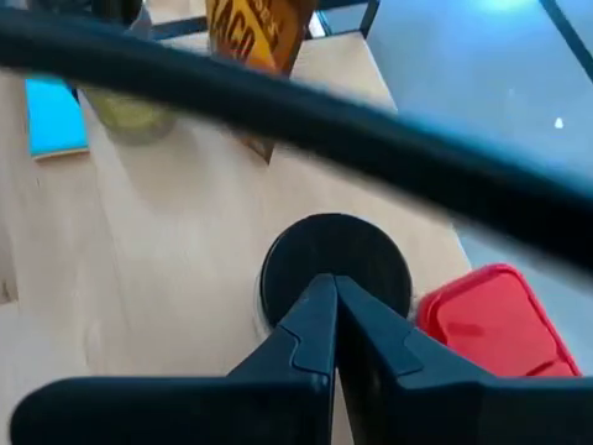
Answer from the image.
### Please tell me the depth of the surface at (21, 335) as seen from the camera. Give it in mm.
330

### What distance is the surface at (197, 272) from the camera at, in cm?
21.7

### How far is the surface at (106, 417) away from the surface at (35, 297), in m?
0.372

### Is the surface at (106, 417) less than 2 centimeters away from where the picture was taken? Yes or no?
No

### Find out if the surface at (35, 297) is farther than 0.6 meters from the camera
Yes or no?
No

